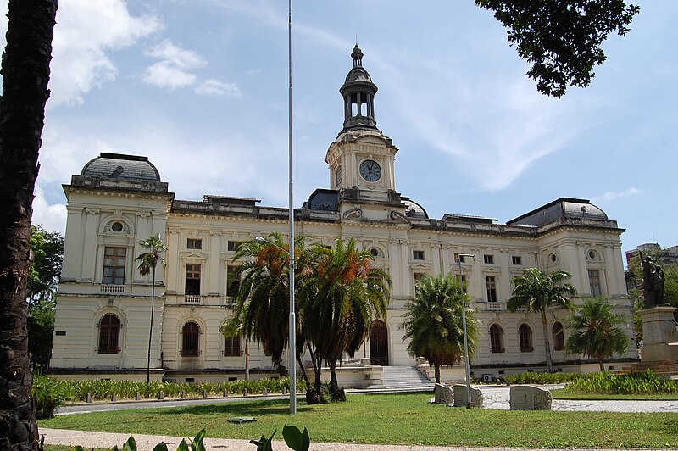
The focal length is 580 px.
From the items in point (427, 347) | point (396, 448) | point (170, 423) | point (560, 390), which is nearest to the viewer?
point (396, 448)

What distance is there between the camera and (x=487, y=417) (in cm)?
1780

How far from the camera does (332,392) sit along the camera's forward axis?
27.9 m

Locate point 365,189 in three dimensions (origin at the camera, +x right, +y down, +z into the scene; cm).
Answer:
(233, -314, 5062)

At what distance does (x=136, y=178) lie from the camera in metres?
43.0

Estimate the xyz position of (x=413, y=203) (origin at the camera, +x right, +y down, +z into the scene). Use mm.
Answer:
(7204, -2099, 56344)

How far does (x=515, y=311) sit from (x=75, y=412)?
37.4 m

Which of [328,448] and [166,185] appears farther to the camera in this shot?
[166,185]

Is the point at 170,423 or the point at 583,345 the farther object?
the point at 583,345

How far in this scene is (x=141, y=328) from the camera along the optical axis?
39875 millimetres

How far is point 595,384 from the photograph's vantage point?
87.9ft

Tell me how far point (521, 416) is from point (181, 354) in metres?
30.9

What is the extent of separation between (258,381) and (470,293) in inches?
906

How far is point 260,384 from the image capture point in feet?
121

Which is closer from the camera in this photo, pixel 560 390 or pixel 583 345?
pixel 560 390

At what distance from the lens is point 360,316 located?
1048 inches

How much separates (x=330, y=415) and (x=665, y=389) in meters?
14.4

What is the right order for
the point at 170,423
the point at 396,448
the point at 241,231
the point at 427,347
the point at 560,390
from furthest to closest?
1. the point at 241,231
2. the point at 427,347
3. the point at 560,390
4. the point at 170,423
5. the point at 396,448

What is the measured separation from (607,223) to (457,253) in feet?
49.5

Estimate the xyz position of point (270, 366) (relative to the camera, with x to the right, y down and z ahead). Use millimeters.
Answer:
(-5227, 10811, 44438)

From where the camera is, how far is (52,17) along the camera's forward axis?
9195mm

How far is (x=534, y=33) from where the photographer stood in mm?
13789

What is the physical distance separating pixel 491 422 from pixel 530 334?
40.3 meters
